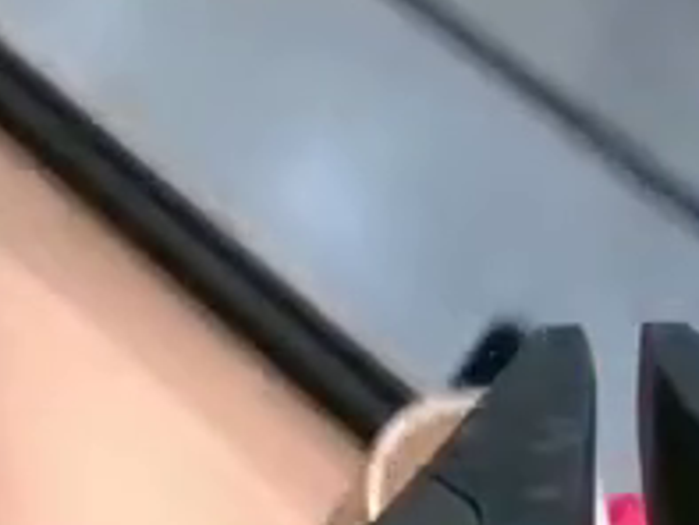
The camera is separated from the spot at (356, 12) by 1882 mm.
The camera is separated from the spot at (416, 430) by 266 mm.
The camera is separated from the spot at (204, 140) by 1614 mm.
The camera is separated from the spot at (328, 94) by 1745 mm.
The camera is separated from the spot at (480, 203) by 1710 mm.
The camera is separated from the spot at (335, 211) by 1609 mm.
